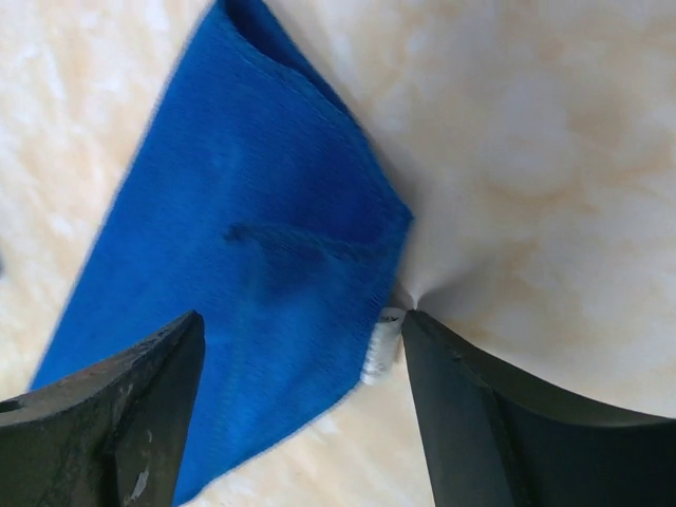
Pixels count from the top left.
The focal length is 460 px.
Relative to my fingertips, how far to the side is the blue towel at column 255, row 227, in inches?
0.8 inches left, more or less.
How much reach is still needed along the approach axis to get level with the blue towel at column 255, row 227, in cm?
3.7 centimeters or so.
